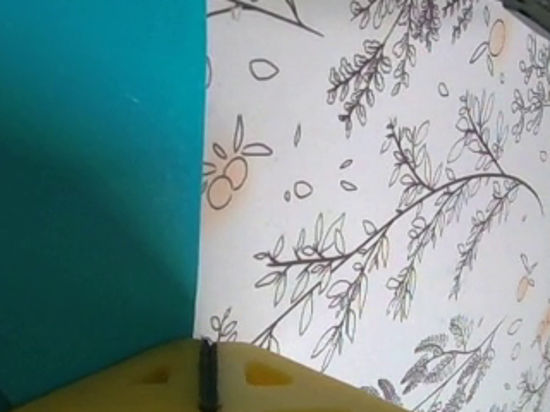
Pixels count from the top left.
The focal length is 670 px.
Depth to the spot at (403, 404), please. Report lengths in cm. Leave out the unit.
16.6

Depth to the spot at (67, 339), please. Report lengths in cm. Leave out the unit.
7.9

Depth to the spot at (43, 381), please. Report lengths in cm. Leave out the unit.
7.8

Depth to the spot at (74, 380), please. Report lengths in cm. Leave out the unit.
8.1

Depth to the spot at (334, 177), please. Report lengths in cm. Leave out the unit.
11.9

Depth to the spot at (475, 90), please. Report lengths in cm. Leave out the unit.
15.8

